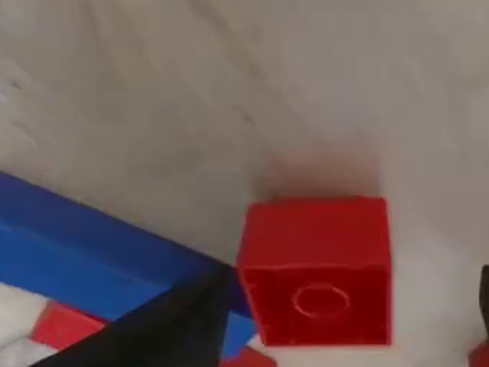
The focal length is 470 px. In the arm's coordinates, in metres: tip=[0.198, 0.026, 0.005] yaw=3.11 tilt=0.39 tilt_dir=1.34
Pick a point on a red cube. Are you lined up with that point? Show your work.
Red cube: at (316, 271)
Where the gripper would land: (356, 282)
Gap right in the picture ≈ -0.008 m
Gap up in the picture ≈ 0.013 m
Picture right, in the arm's axes = (cos(yaw), sin(yaw)) = (cos(3.11), sin(3.11)) = (-1.000, 0.032)
Picture up, in the arm's axes = (-sin(yaw), cos(yaw)) = (-0.032, -1.000)
Move = gap right * picture right + gap up * picture up = -0.008 * (-1.000, 0.032) + 0.013 * (-0.032, -1.000) = (0.008, -0.013) m
New position = tip + move = (0.198, 0.026) + (0.008, -0.013) = (0.206, 0.013) m
Distance to move = sqrt(0.008^2 + (-0.013)^2) = 0.015 m
Lined up (within 0.02 m)? 0.015 < 0.02, so yes
